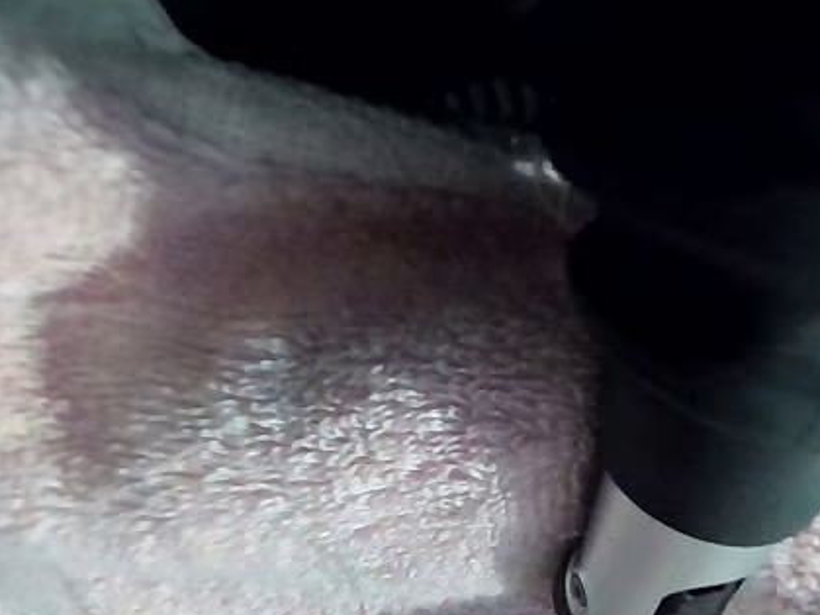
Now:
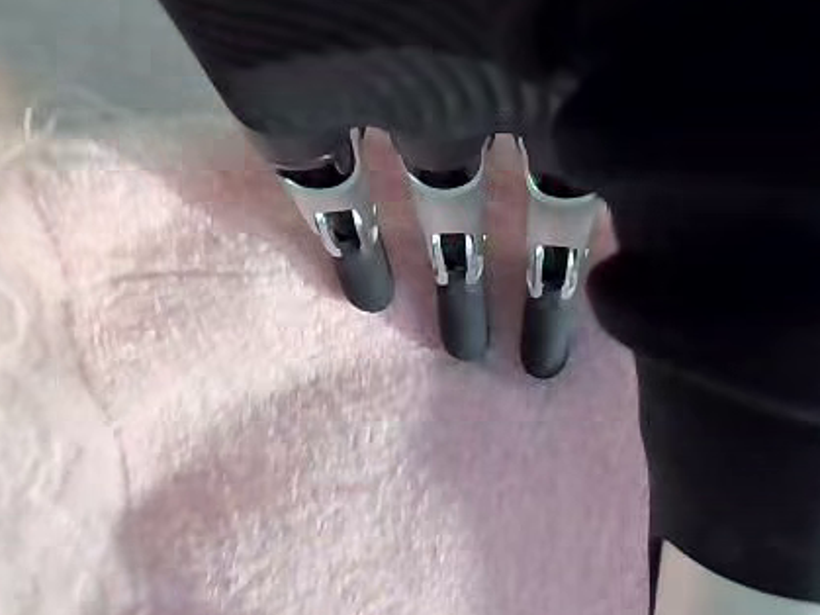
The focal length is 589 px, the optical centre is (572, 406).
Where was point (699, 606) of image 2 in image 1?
on the gripper
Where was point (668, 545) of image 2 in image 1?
on the gripper
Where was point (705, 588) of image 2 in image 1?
on the gripper
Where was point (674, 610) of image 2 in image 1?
on the gripper
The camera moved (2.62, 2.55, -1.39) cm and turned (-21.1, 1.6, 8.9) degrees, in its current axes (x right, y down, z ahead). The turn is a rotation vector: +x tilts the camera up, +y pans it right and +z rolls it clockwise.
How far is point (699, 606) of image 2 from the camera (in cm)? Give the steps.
In image 1: it moves with the camera, so can't triangulate
Depth ≈ 6.3 cm
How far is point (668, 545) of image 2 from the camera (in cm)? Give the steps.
In image 1: it moves with the camera, so can't triangulate
Depth ≈ 6.7 cm
